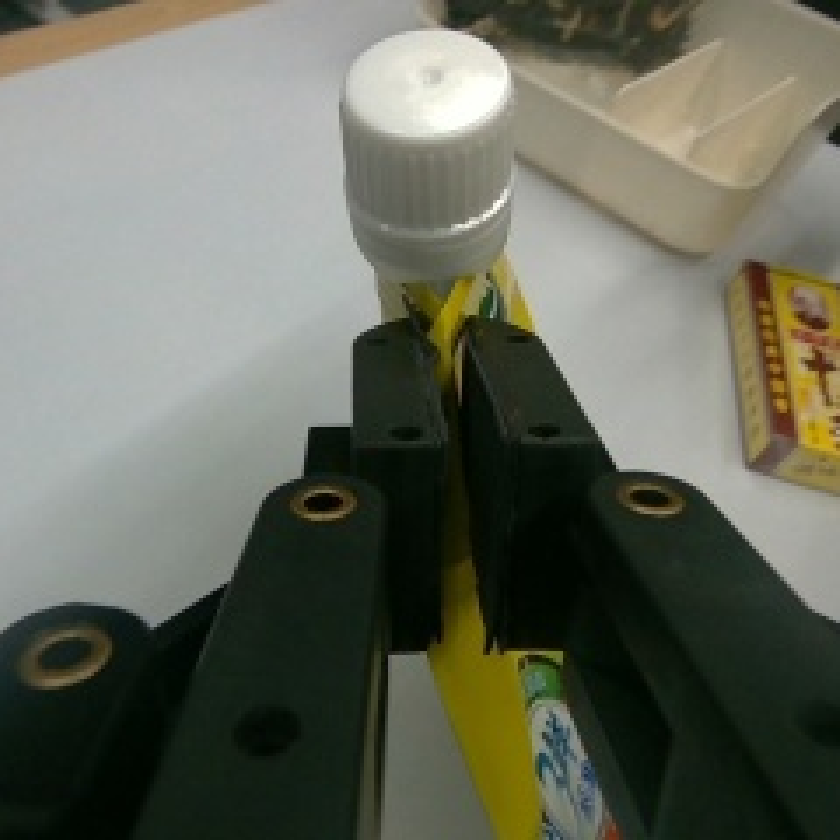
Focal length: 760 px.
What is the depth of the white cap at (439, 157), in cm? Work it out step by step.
Real span ~ 2.3 cm
Endpoints: (344, 157), (512, 157)
Span in pixels = 512 - 344 = 168 px
Distance from the camera = focal length * real span / span in pixels = 760 * 2.3 / 168 = 10.4 cm
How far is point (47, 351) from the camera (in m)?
0.298
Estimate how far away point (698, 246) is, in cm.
40.2
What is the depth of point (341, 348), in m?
0.327
